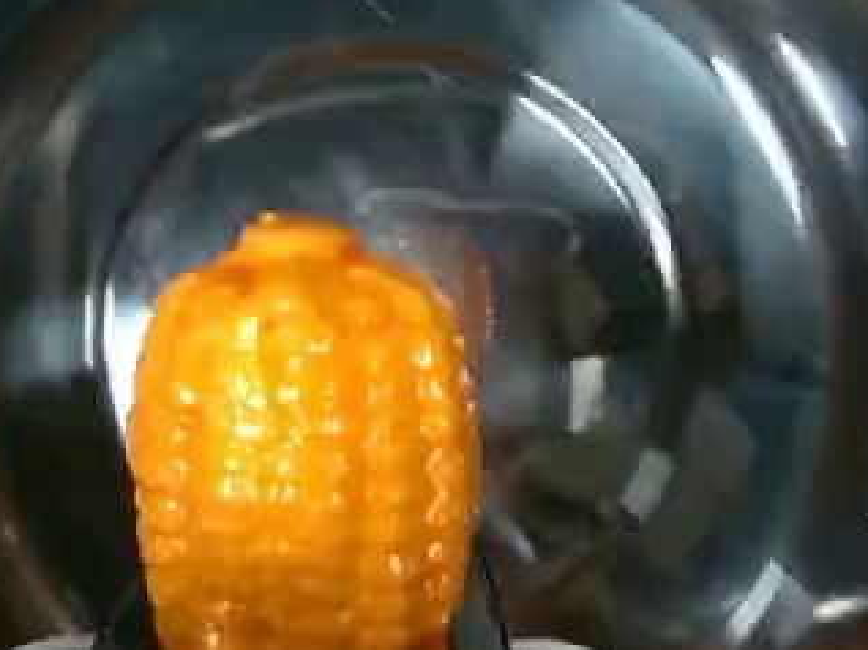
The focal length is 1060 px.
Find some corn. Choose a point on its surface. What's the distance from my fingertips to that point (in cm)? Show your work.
Where the fingertips would meet: at (322, 582), depth: about 15.6 cm
Corn: at (301, 432), depth: about 12.3 cm
Forward = object depth - fingertip depth = 12.3 - 15.6 = -3.3 cm
Right of the fingertips: about -0.1 cm
Down from the fingertips: about -2.9 cm
Total distance = sqrt(forward^2 + right^2 + down^2) = sqrt((-3.3)^2 + (-0.1)^2 + (-2.9)^2) = 4.4 cm
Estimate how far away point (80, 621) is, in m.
0.204
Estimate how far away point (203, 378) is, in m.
0.127
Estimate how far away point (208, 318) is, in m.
0.131
